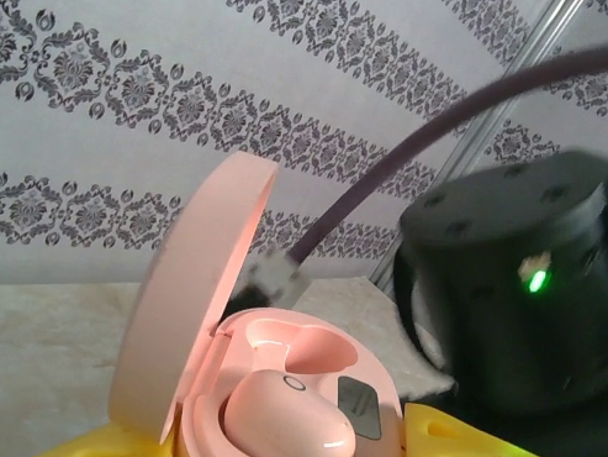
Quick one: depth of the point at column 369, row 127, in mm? 702 millimetres.
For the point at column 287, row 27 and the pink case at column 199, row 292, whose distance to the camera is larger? The point at column 287, row 27.
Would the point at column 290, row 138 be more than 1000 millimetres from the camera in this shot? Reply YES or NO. NO.
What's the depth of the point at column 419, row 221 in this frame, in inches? 6.1 inches.
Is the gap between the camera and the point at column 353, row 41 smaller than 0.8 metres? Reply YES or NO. YES.
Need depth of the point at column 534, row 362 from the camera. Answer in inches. 5.4 inches.
